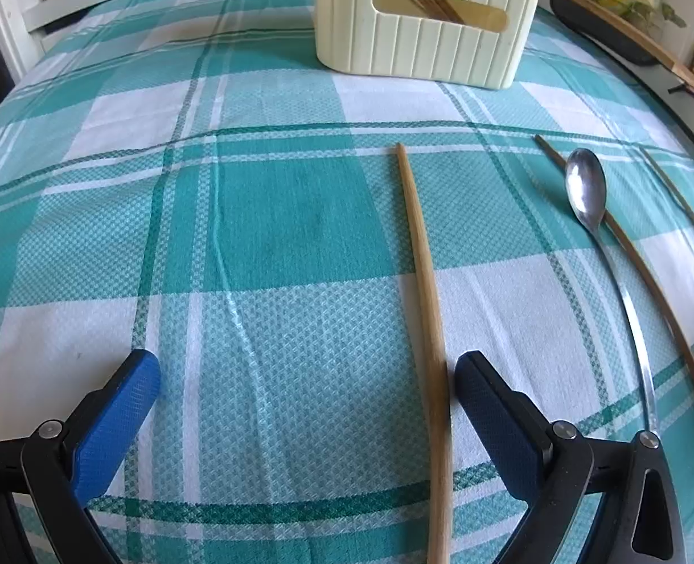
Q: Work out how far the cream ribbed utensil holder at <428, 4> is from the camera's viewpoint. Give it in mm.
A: 171 mm
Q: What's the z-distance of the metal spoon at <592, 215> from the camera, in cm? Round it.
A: 16 cm
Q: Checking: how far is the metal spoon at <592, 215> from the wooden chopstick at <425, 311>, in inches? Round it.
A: 5 in
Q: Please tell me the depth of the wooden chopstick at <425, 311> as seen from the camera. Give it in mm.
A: 128 mm
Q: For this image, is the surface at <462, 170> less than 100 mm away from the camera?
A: No
